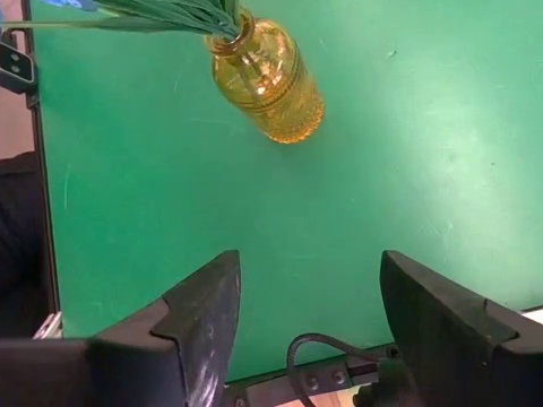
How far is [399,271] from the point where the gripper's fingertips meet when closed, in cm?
2.7

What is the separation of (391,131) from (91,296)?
1.185 ft

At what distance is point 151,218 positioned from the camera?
400 mm

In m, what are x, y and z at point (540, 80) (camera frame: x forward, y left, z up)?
(0.280, -0.210, 0.096)

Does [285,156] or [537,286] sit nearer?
[537,286]

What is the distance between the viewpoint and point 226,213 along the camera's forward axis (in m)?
0.364

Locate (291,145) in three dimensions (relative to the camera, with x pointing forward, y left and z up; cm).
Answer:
(35.2, -1.9, 5.6)

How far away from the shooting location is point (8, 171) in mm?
705

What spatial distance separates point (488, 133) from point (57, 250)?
47.0cm

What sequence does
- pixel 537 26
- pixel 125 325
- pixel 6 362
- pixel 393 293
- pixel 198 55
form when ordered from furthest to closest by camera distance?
1. pixel 198 55
2. pixel 537 26
3. pixel 393 293
4. pixel 125 325
5. pixel 6 362

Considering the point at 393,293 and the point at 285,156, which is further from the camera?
the point at 285,156

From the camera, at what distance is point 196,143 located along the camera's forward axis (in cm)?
39.9

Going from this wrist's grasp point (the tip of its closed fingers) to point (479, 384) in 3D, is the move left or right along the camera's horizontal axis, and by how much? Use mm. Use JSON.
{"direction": "right", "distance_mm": 23}

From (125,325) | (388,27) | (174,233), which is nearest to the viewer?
(125,325)

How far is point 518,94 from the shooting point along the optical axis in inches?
11.16

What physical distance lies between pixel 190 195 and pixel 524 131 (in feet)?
0.999

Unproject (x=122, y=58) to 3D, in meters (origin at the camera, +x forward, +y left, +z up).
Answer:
(0.454, 0.185, 0.181)

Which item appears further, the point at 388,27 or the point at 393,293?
the point at 388,27

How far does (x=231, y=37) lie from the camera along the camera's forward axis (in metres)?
0.201

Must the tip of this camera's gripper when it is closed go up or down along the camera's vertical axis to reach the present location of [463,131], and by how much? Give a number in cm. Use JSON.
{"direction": "up", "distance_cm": 7.7}

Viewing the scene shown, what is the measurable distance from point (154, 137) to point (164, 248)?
130 millimetres

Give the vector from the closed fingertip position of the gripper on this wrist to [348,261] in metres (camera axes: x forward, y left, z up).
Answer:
(0.198, -0.053, -0.030)

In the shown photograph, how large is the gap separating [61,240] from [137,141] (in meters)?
0.153

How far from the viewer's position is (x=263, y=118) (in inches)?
10.50

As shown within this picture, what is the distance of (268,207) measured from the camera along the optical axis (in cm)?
34.7

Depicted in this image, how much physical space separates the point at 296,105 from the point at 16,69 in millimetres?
338

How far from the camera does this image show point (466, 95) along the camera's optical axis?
11.76 inches
